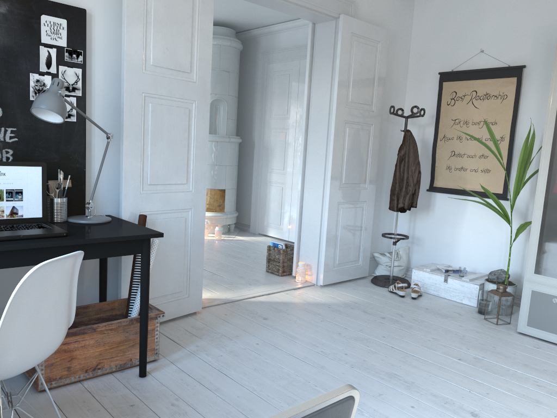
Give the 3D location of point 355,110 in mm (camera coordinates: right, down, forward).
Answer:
(684, -956, 4287)

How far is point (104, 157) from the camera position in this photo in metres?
2.71

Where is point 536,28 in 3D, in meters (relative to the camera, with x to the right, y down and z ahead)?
(2.12, -1.56, 3.96)

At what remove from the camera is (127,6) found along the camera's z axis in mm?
2710

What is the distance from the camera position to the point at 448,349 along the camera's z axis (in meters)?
3.10

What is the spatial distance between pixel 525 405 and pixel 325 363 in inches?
41.1

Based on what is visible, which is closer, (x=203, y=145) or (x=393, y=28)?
(x=203, y=145)

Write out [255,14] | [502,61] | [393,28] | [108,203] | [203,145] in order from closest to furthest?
[108,203], [203,145], [502,61], [393,28], [255,14]

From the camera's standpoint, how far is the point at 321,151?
428cm

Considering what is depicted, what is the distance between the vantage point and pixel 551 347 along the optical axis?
3.24 meters

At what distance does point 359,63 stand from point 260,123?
8.54 ft

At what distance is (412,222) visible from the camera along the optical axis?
4920 mm

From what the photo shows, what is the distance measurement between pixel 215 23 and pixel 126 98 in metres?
4.09

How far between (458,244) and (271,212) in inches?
108

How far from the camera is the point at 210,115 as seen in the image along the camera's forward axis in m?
6.41

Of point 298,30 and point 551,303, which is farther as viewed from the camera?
point 298,30

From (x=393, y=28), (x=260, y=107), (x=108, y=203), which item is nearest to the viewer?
(x=108, y=203)

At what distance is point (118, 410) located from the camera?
7.11 ft

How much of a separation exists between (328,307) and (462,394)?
141 centimetres

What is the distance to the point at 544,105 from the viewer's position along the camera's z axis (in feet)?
13.0

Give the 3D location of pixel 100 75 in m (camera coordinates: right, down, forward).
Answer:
(-1.05, -0.84, 2.84)

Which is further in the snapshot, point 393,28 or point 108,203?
point 393,28

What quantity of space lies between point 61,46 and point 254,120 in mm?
4323
